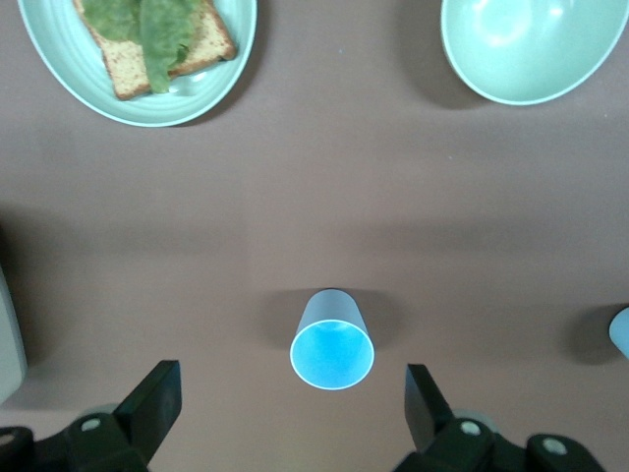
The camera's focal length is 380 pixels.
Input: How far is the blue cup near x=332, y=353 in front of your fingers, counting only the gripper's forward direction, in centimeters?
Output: 23.2
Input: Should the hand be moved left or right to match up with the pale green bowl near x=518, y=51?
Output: right
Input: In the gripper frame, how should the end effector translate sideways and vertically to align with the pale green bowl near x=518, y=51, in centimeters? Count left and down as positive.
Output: -18.3, -21.0
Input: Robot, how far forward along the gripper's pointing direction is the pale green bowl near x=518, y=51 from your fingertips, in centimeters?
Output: 18.1
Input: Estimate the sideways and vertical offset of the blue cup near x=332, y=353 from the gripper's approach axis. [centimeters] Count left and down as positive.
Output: -2.6, 7.8
